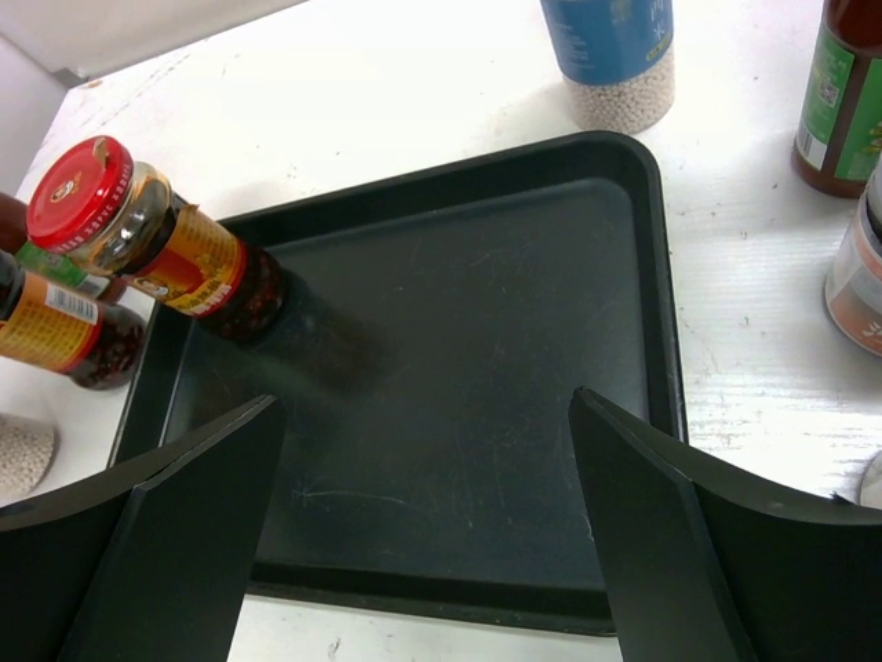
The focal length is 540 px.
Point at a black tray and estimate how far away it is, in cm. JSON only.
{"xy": [494, 283], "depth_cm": 30.4}
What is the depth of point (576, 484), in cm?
24.4
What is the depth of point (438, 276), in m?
0.321
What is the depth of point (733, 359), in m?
0.240
